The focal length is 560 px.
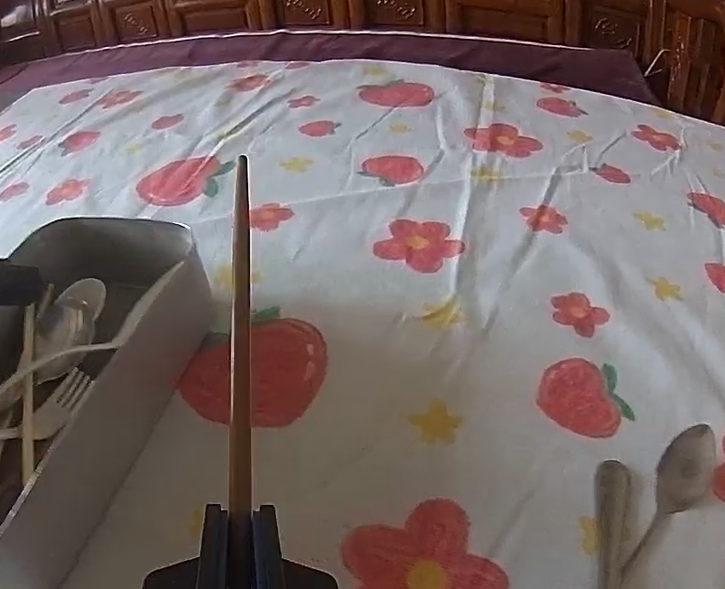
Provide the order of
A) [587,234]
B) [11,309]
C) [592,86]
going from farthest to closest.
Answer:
[592,86]
[587,234]
[11,309]

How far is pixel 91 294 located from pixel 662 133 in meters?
0.549

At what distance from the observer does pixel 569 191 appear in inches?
16.02

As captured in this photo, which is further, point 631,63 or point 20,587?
point 631,63

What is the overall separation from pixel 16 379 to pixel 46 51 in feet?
5.255

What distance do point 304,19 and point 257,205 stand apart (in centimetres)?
101.4

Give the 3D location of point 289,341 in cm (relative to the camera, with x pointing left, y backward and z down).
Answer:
(3.9, -29.5, 2.5)

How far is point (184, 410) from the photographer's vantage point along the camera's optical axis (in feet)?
0.855

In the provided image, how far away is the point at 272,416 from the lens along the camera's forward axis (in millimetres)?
257

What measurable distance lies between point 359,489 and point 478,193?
24.9 centimetres

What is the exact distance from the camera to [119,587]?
0.622 feet

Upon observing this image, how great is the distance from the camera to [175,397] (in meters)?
0.267

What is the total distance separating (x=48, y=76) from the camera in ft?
3.938

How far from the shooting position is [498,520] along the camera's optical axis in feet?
0.706

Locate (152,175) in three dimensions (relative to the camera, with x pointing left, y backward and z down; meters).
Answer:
(0.176, -0.449, -0.107)

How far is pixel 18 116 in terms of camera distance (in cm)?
64.9
